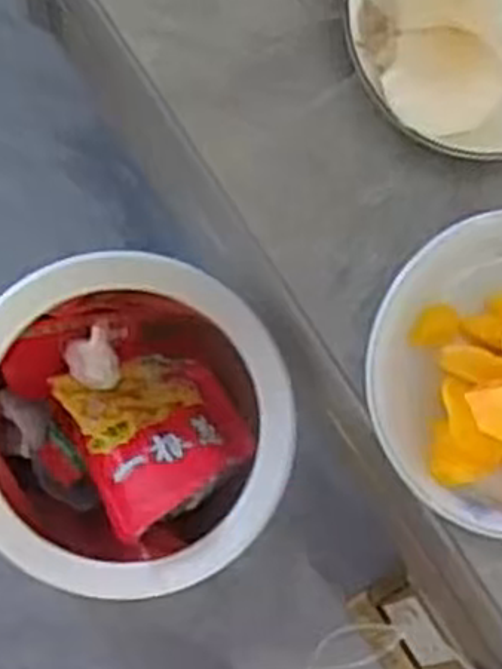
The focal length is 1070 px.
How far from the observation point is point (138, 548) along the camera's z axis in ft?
2.402

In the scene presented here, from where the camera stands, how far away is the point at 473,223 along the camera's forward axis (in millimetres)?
585

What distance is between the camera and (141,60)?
613mm

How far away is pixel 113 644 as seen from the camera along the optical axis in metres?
1.001

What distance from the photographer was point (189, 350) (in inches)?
35.95

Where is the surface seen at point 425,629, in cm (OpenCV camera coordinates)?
(17.0, 28.7, 101.5)

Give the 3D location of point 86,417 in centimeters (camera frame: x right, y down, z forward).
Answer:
(-11.3, 5.8, 75.1)

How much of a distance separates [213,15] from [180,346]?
0.350 metres

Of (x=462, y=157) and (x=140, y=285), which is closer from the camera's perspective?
(x=462, y=157)

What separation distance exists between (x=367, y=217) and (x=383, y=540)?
0.591 m

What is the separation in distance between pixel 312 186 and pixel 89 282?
0.598 ft

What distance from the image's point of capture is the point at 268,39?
0.621 metres

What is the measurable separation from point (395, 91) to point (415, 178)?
51 mm

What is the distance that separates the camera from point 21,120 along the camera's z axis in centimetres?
104.6

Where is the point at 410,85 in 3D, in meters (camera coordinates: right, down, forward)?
(0.088, -0.135, 0.603)

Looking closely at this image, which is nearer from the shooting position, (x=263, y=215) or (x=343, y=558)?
(x=263, y=215)

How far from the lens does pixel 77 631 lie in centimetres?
100.3

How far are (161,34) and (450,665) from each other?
0.678 meters

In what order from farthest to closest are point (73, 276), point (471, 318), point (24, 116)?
point (24, 116) > point (73, 276) > point (471, 318)

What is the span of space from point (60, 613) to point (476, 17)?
668 mm

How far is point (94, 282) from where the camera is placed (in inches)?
28.46

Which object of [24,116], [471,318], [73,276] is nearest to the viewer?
[471,318]
